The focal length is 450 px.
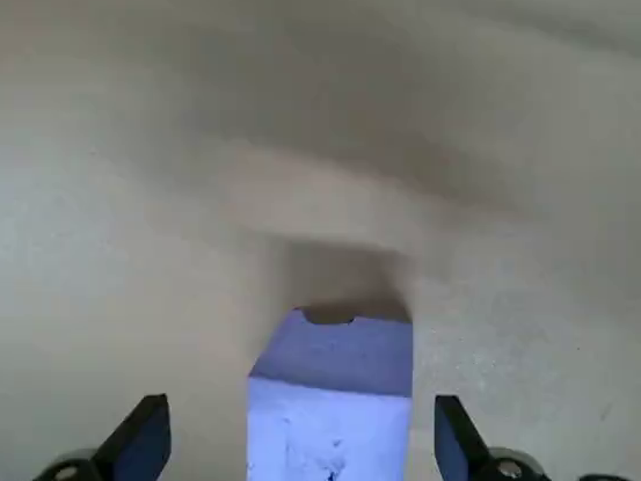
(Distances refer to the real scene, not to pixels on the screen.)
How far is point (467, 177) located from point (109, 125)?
159 mm

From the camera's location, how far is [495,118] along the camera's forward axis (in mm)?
175

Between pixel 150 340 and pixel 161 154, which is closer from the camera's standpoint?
pixel 161 154

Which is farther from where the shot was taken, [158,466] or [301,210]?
[301,210]

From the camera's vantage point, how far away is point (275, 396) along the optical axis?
14.6cm

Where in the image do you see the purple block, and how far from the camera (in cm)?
(330, 436), 14.4 cm

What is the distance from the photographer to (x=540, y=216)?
0.594 feet

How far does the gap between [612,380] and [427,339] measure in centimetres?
8.2

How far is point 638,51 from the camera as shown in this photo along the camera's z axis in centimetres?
16.0

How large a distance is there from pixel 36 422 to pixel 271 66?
23.6 centimetres

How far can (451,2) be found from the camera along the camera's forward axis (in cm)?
16.7

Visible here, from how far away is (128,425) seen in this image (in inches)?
4.83

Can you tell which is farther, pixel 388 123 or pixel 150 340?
pixel 150 340

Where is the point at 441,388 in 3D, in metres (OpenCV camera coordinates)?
(0.057, 0.070, 0.208)

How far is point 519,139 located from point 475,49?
0.04 m

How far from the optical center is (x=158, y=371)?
9.19 inches

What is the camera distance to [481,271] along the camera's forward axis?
0.627ft

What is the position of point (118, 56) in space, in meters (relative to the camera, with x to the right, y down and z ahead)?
(-0.087, -0.080, 0.195)
